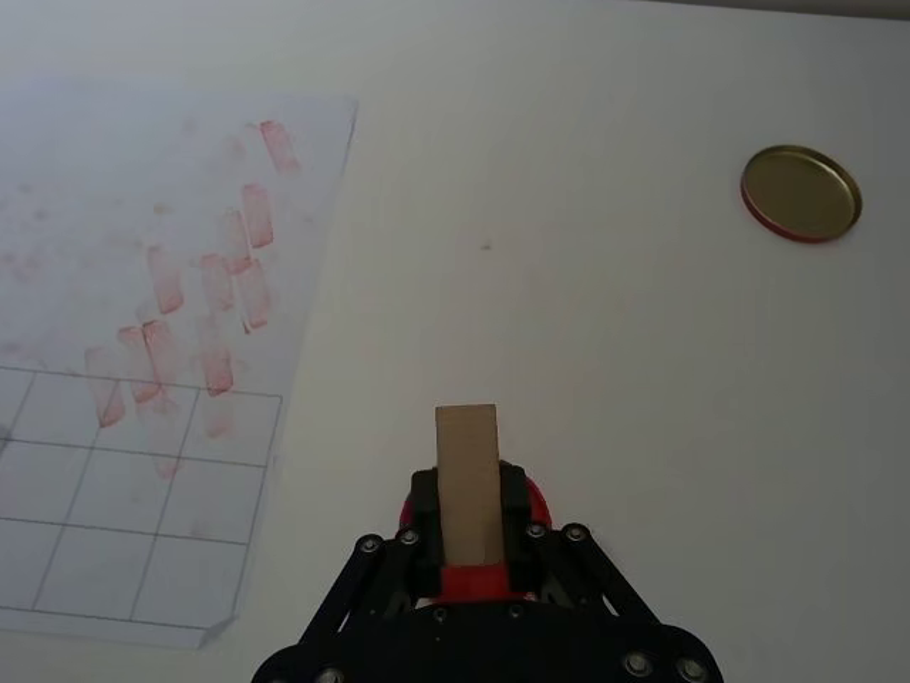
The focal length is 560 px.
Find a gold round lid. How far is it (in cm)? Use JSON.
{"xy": [799, 192], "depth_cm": 31.5}
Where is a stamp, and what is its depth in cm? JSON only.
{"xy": [469, 478], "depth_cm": 16.3}
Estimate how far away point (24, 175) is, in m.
0.307
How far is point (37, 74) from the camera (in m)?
0.335
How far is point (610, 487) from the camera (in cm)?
24.9
